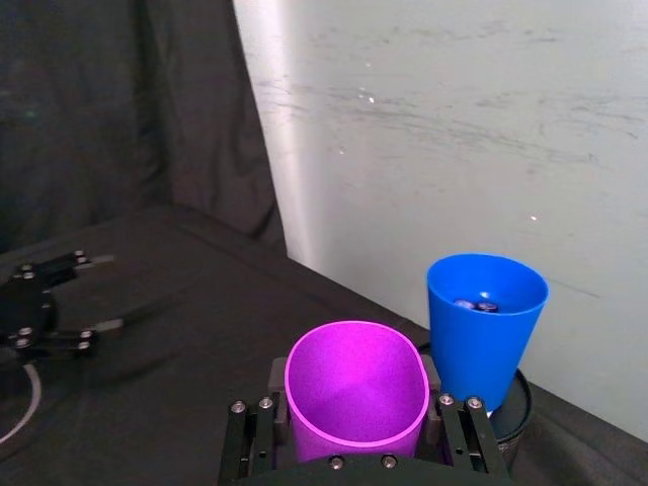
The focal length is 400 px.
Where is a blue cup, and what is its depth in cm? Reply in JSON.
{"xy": [478, 346], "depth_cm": 20.5}
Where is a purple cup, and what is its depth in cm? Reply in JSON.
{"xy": [356, 379], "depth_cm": 17.4}
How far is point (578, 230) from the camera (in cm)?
54.3
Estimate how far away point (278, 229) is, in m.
0.944
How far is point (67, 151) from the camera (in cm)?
69.6
